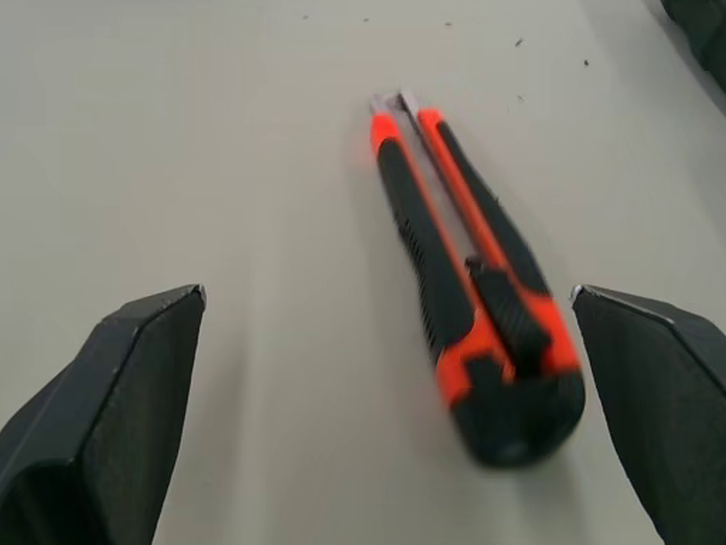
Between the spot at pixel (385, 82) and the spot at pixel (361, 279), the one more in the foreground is the spot at pixel (361, 279).
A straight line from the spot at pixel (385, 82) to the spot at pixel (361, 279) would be 4.4 inches long.
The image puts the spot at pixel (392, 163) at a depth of 7.8 inches.
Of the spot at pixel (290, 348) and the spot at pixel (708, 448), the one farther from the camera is the spot at pixel (290, 348).
